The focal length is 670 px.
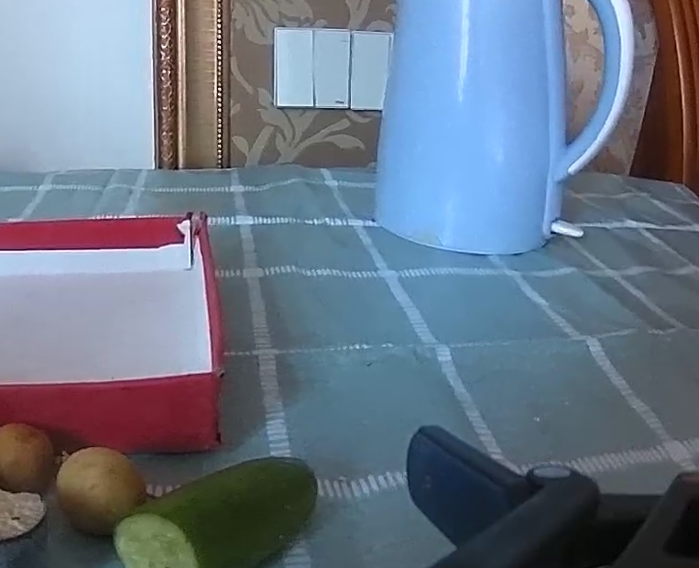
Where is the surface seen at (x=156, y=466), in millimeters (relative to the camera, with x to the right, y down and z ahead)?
(-72, 70, 248)

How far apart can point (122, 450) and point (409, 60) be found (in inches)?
14.79

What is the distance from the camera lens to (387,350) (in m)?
0.354

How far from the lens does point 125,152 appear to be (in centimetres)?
81.6

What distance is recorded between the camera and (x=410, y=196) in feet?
1.705

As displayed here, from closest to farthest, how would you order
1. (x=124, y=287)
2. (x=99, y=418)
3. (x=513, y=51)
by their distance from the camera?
(x=99, y=418) < (x=124, y=287) < (x=513, y=51)

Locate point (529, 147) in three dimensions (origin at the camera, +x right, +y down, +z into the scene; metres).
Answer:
(0.138, -0.099, 0.494)

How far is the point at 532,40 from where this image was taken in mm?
471

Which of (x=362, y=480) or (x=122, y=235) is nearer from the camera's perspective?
(x=362, y=480)

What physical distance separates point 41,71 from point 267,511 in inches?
28.96

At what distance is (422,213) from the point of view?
51.4 cm

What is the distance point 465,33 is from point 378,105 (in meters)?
0.310

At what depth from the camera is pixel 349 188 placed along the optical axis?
0.638 meters

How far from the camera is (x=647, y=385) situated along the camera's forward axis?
34.0 centimetres

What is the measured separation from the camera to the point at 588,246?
21.26 inches

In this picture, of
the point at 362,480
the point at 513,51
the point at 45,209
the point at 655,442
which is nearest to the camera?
the point at 362,480

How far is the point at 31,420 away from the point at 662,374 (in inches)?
12.46

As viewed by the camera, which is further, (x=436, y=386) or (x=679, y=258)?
(x=679, y=258)

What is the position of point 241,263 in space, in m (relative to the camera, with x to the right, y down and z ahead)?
(-0.071, -0.014, 0.450)

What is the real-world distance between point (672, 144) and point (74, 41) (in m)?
0.776

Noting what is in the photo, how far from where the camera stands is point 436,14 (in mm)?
478

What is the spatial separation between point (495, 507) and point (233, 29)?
69.8 centimetres

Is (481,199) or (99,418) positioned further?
(481,199)
